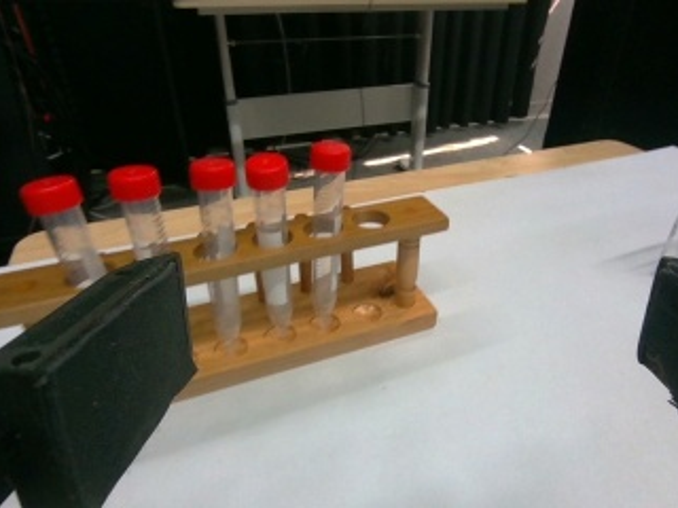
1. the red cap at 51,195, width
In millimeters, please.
Best guess: 15mm.
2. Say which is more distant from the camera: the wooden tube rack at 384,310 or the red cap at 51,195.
The wooden tube rack is the farther one.
